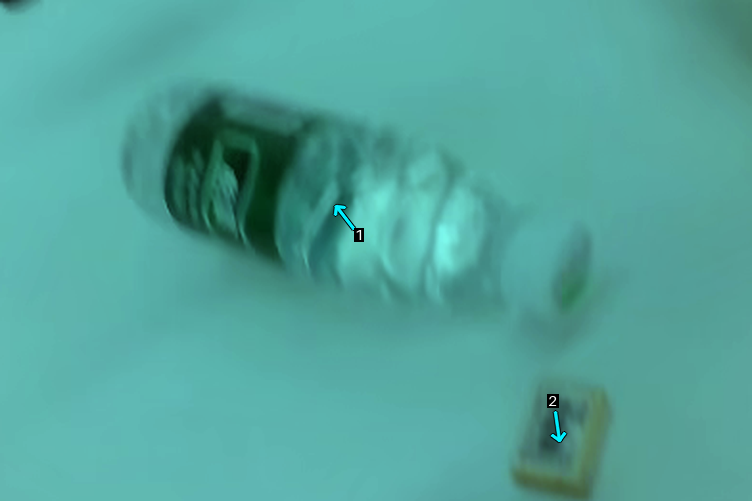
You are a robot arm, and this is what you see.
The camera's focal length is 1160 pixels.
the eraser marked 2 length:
3.4 centimeters
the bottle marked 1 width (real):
5.7 centimeters
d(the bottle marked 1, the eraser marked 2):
10.2 centimeters
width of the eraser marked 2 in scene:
2.3 centimeters
